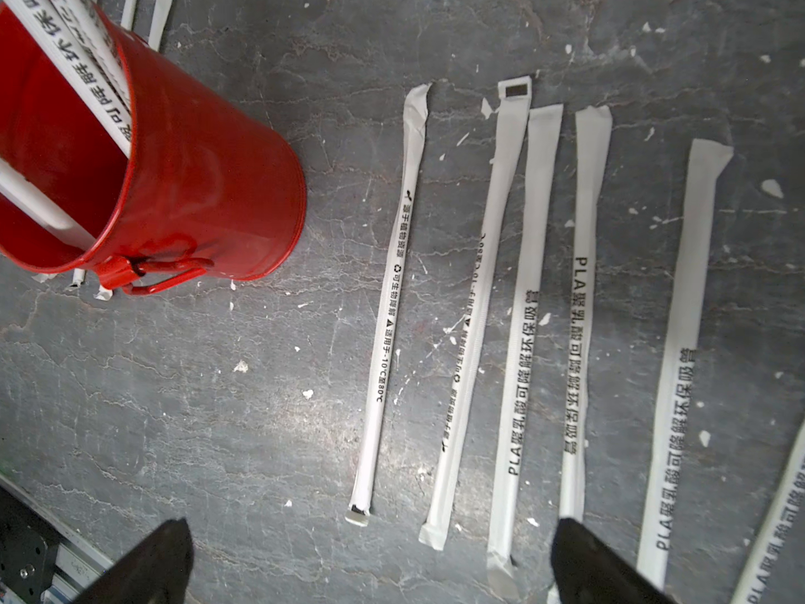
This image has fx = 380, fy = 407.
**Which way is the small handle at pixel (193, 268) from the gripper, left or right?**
left

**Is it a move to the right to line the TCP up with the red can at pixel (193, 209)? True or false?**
false

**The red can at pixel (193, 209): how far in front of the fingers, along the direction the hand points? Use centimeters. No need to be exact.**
approx. 9cm

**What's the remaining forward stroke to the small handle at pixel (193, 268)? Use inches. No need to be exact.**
approx. 4in

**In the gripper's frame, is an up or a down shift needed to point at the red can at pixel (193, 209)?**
up

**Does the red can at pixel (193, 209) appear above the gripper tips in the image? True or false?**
true

